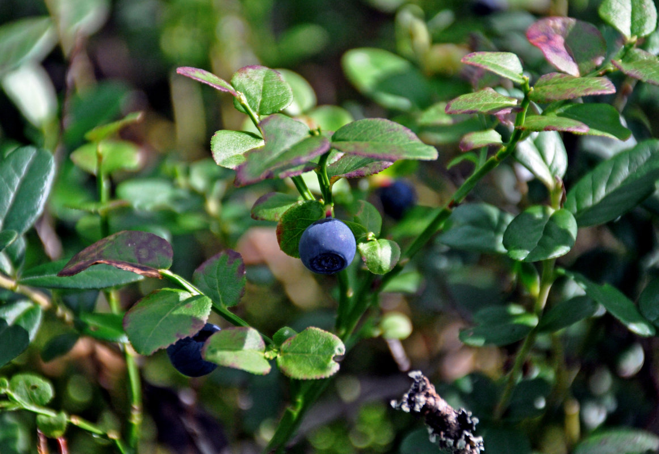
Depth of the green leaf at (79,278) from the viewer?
The depth is 13.0 centimetres.

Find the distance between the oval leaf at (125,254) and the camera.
About 11.8 centimetres from the camera.

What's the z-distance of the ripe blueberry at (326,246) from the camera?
The depth is 11.1 centimetres.

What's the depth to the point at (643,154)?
The camera is 13.6 centimetres from the point at (643,154).

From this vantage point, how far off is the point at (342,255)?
About 11.2 centimetres.

